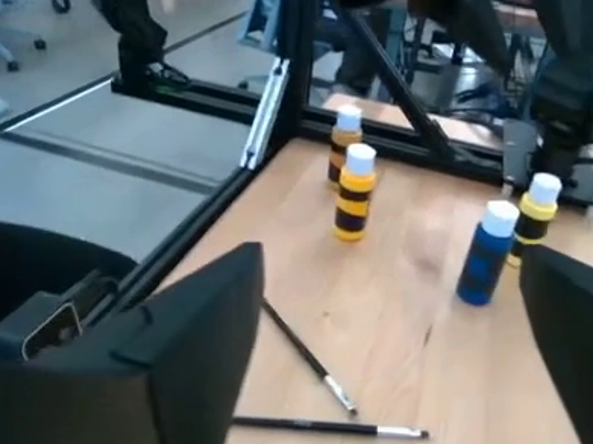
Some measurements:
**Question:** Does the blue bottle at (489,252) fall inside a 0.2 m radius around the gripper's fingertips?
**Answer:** No.

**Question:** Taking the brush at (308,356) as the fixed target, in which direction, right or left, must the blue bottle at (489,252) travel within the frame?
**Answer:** Left.

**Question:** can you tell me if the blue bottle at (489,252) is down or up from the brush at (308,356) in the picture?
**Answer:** Up.

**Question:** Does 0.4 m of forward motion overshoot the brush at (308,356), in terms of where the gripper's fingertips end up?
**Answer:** Yes.

